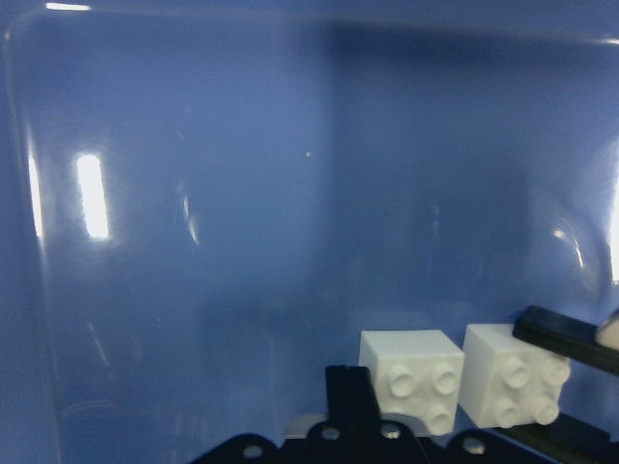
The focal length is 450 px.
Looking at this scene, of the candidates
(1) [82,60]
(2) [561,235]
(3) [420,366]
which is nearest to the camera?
(1) [82,60]

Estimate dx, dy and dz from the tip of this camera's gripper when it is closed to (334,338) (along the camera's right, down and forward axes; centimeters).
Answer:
(-0.4, -1.8, 0.9)

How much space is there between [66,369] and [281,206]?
0.09 meters

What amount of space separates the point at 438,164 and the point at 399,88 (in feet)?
0.10

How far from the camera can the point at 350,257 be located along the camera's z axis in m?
0.16

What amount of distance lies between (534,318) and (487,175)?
5.5cm

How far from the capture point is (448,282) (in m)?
0.17

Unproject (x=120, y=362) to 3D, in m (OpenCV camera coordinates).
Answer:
(-0.067, 0.045, 0.156)

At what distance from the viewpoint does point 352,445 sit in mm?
109

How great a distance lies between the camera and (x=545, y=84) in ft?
0.52

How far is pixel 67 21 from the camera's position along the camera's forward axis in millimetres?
129

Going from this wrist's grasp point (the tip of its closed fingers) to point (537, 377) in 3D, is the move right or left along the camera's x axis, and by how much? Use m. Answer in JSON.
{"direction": "right", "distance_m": 0.068}

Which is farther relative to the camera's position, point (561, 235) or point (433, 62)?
point (561, 235)

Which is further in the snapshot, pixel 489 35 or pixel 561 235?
pixel 561 235

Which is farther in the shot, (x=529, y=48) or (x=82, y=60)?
(x=529, y=48)

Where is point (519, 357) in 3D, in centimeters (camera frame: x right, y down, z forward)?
(7.3, 4.3, 15.8)

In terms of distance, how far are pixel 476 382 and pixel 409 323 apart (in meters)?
0.03

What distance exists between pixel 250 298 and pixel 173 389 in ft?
0.14

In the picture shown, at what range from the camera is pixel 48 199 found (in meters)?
0.14

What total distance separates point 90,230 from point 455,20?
13.6 cm

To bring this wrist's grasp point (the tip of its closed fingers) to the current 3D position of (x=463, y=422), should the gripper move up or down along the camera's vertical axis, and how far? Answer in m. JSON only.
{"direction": "down", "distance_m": 0.021}

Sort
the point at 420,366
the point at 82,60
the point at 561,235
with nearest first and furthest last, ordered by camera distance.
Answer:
1. the point at 82,60
2. the point at 420,366
3. the point at 561,235

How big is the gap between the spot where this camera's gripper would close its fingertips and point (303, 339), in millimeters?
25

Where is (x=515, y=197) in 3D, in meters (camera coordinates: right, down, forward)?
(0.076, -0.014, 0.168)

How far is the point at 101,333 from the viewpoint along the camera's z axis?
0.500 ft

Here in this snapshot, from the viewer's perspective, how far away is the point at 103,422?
0.16 meters

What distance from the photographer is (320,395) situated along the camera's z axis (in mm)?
174
